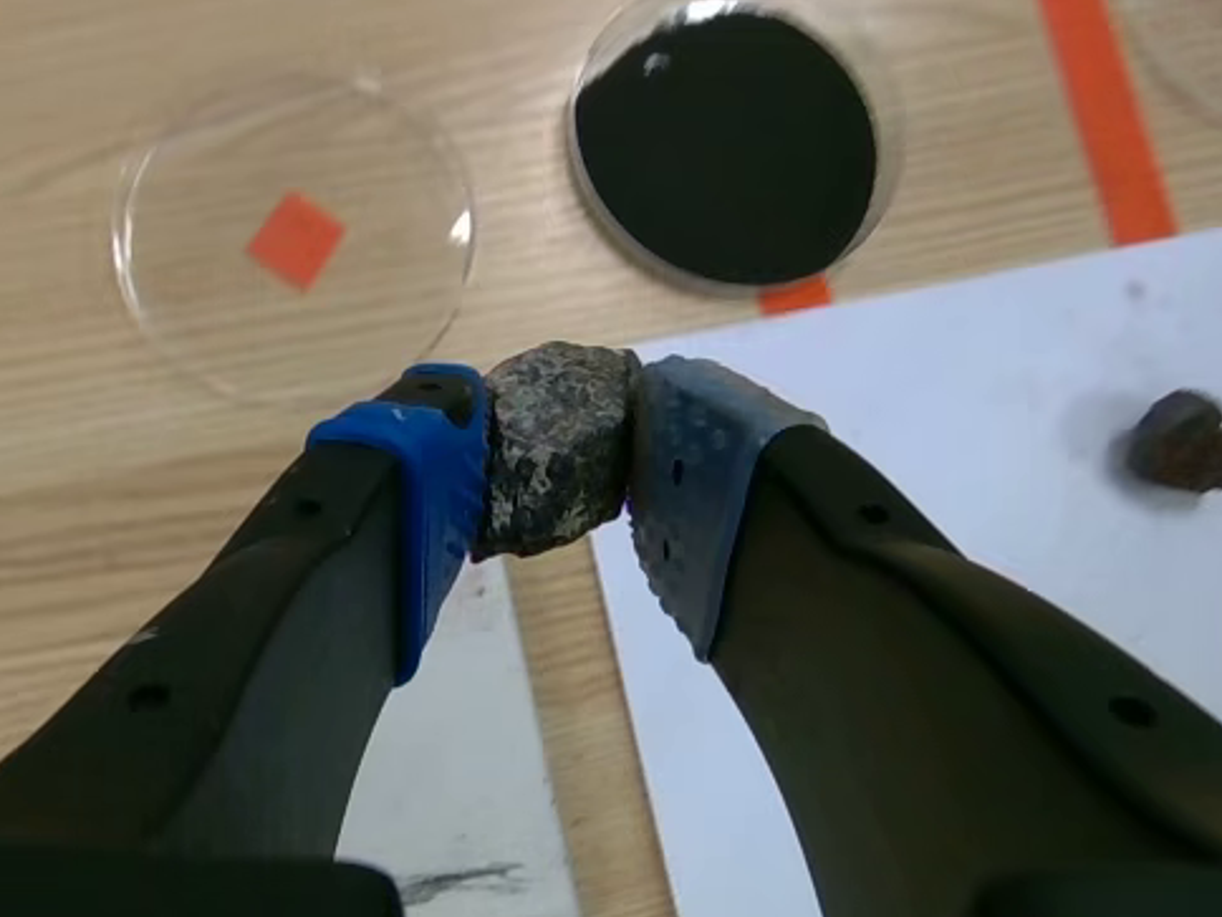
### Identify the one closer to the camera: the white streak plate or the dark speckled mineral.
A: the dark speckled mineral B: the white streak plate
A: the dark speckled mineral

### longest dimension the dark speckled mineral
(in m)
0.030 meters.

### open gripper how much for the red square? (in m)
0.019 meters.

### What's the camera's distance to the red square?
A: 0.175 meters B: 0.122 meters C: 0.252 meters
C: 0.252 meters

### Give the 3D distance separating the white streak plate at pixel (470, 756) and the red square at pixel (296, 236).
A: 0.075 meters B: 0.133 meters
B: 0.133 meters

